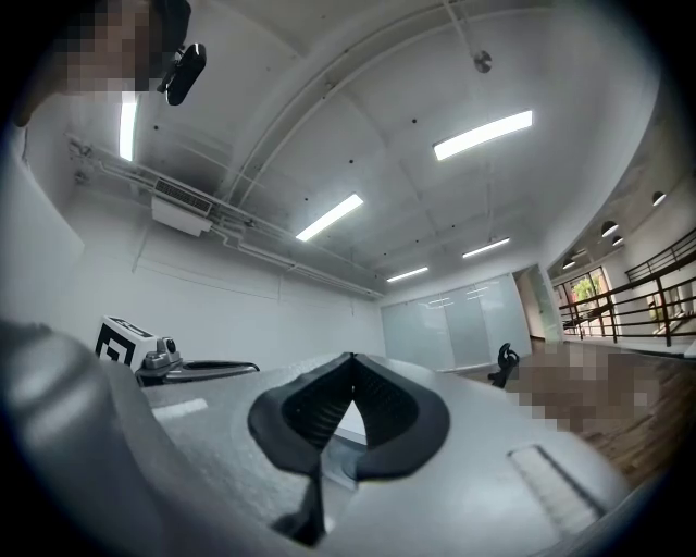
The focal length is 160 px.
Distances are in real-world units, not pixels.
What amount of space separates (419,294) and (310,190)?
400.8 centimetres

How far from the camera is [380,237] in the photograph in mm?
3882

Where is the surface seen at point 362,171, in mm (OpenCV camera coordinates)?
(136, -1544, 2214)

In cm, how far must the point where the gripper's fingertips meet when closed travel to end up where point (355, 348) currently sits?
435.6

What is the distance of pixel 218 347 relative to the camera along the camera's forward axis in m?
1.936

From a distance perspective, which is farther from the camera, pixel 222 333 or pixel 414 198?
pixel 414 198

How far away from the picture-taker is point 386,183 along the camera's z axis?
245.0 centimetres

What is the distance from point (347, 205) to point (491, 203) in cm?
317.3

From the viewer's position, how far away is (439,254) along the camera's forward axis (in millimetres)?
4512

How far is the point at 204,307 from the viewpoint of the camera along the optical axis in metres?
1.978

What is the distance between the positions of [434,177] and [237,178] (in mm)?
2945

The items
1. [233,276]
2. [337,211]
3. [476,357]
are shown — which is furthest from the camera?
[476,357]

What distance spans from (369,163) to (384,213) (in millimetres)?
1159

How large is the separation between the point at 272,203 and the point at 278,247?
2.780 feet

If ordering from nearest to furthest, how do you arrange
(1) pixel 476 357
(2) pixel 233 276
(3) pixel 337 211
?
(3) pixel 337 211 → (2) pixel 233 276 → (1) pixel 476 357

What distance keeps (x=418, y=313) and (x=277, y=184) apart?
15.270ft

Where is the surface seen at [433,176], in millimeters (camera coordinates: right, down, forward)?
(1314, -1611, 2313)

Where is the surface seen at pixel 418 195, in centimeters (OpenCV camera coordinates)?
(116.7, -143.4, 268.7)

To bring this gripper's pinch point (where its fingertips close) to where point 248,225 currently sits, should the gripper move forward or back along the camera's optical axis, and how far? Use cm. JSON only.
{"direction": "forward", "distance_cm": 182.8}

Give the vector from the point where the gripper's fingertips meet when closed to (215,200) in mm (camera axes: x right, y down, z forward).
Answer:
(-1709, -974, 1480)

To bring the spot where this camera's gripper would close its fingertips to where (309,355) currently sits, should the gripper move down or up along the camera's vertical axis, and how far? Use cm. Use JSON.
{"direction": "down", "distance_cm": 158.1}

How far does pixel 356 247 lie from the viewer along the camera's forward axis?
418.4 cm

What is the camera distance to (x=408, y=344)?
451.5cm

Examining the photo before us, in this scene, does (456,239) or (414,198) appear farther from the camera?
(456,239)

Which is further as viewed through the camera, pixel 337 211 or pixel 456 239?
pixel 456 239

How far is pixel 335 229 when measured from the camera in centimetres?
345.8

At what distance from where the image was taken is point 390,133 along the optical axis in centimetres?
167.6
